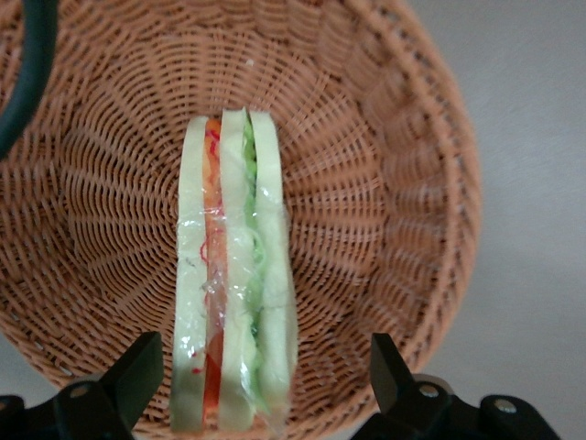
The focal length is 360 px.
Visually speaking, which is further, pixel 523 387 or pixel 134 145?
pixel 523 387

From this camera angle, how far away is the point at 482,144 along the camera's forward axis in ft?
0.700

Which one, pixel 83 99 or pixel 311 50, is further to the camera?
pixel 83 99

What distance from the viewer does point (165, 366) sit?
9.51 inches

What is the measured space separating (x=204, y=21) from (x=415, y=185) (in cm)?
14.9

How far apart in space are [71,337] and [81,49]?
0.592ft

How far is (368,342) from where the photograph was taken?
0.690 feet

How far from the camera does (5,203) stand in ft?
0.716

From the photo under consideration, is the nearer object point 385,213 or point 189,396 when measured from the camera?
point 189,396

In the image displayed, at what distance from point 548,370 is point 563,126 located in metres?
0.163

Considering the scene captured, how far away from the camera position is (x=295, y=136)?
0.210 meters

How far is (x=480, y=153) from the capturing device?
21.5 cm

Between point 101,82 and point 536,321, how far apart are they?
12.60 inches

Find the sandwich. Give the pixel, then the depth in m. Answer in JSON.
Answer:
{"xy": [236, 276], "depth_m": 0.146}

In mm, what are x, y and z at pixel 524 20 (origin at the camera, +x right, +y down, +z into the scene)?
(127, -113, 196)

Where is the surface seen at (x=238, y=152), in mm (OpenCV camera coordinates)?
(-28, -35, 172)

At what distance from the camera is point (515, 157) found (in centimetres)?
21.3

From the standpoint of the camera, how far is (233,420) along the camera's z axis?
5.46 inches
